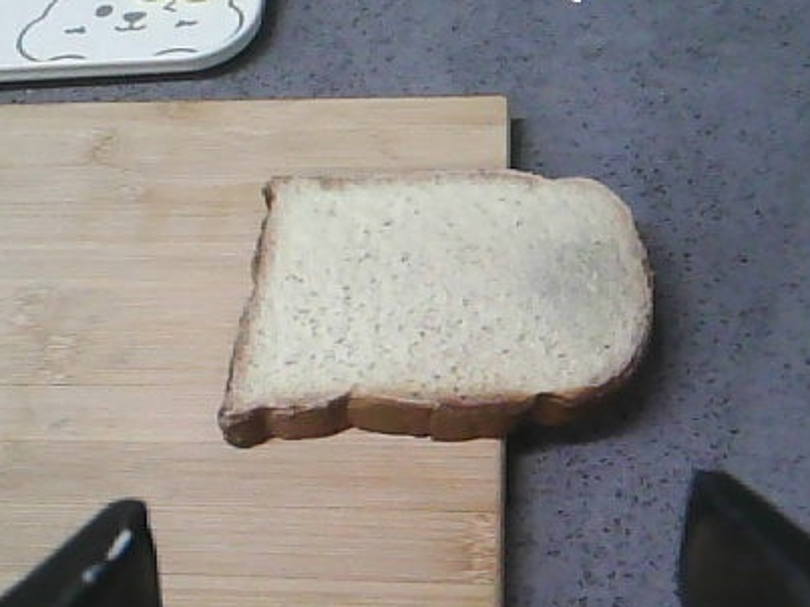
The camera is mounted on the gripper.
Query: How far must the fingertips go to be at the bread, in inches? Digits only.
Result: 8.5
